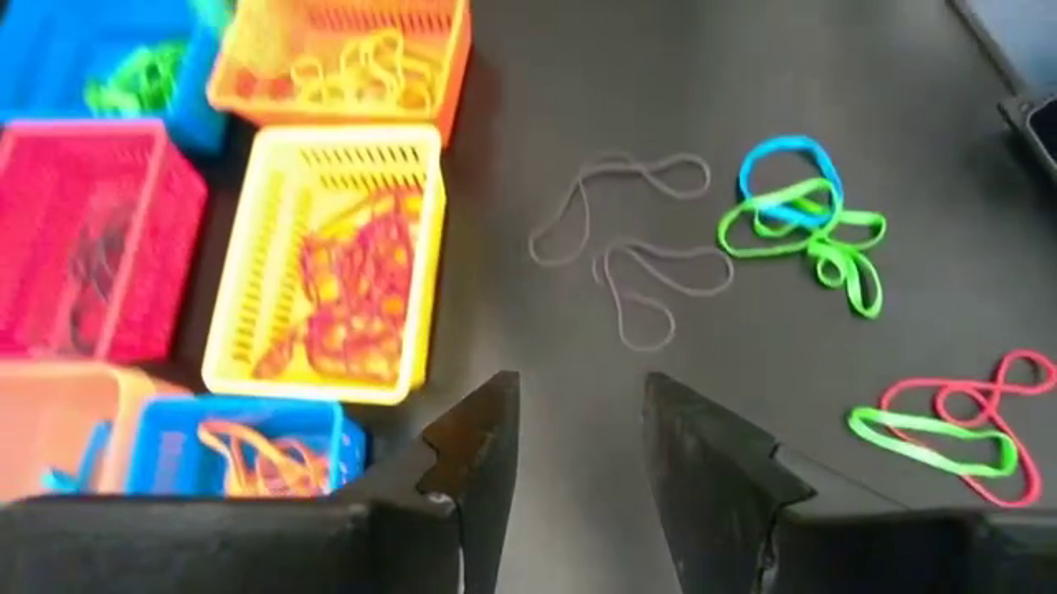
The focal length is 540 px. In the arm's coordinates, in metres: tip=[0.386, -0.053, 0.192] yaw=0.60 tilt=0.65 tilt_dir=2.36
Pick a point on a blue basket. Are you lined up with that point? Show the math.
Blue basket: at (174, 469)
Spot straight below the gripper: (604, 437)
Error right in the image ~ -0.233 m
Error up in the image ~ -0.018 m
Image right, in the arm's axes = (cos(yaw), sin(yaw)) = (cos(0.60), sin(0.60)) = (0.825, 0.565)
Image up, in the arm's axes = (-sin(yaw), cos(yaw)) = (-0.565, 0.825)
Move = error right * image right + error up * image up = -0.233 * (0.825, 0.565) + (-0.018) * (-0.565, 0.825) = (-0.182, -0.146) m
Target = tip + move = (0.386, -0.053) + (-0.182, -0.146) = (0.204, -0.199) m
Length of the move = sqrt((-0.182)**2 + (-0.146)**2) = 0.233 m
Lined up (within 0.02 m)? 0.233 >= 0.02, so no
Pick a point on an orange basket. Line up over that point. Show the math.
Orange basket: at (324, 60)
Spot straight below the gripper: (604, 437)
Error right in the image ~ -0.191 m
Error up in the image ~ 0.269 m
Image right, in the arm's axes = (cos(yaw), sin(yaw)) = (cos(0.60), sin(0.60)) = (0.825, 0.565)
Image up, in the arm's axes = (-sin(yaw), cos(yaw)) = (-0.565, 0.825)
Move = error right * image right + error up * image up = -0.191 * (0.825, 0.565) + 0.269 * (-0.565, 0.825) = (-0.310, 0.114) m
Target = tip + move = (0.386, -0.053) + (-0.310, 0.114) = (0.076, 0.061) m
Length of the move = sqrt((-0.310)**2 + 0.114**2) = 0.330 m
Lined up already (within 0.02 m)? 0.330 >= 0.02, so no
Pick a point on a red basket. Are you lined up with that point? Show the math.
Red basket: at (101, 183)
Spot straight below the gripper: (604, 437)
Error right in the image ~ -0.352 m
Error up in the image ~ 0.179 m
Image right, in the arm's axes = (cos(yaw), sin(yaw)) = (cos(0.60), sin(0.60)) = (0.825, 0.565)
Image up, in the arm's axes = (-sin(yaw), cos(yaw)) = (-0.565, 0.825)
Move = error right * image right + error up * image up = -0.352 * (0.825, 0.565) + 0.179 * (-0.565, 0.825) = (-0.392, -0.051) m
Target = tip + move = (0.386, -0.053) + (-0.392, -0.051) = (-0.006, -0.104) m
Length of the move = sqrt((-0.392)**2 + (-0.051)**2) = 0.395 m
Lined up (within 0.02 m)? 0.395 >= 0.02, so no
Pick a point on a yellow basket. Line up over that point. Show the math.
Yellow basket: at (321, 170)
Spot straight below the gripper: (604, 437)
Error right in the image ~ -0.171 m
Error up in the image ~ 0.165 m
Image right, in the arm's axes = (cos(yaw), sin(yaw)) = (cos(0.60), sin(0.60)) = (0.825, 0.565)
Image up, in the arm's axes = (-sin(yaw), cos(yaw)) = (-0.565, 0.825)
Move = error right * image right + error up * image up = -0.171 * (0.825, 0.565) + 0.165 * (-0.565, 0.825) = (-0.234, 0.040) m
Target = tip + move = (0.386, -0.053) + (-0.234, 0.040) = (0.152, -0.013) m
Length of the move = sqrt((-0.234)**2 + 0.040**2) = 0.237 m
Lined up already (within 0.02 m)? 0.237 >= 0.02, so no
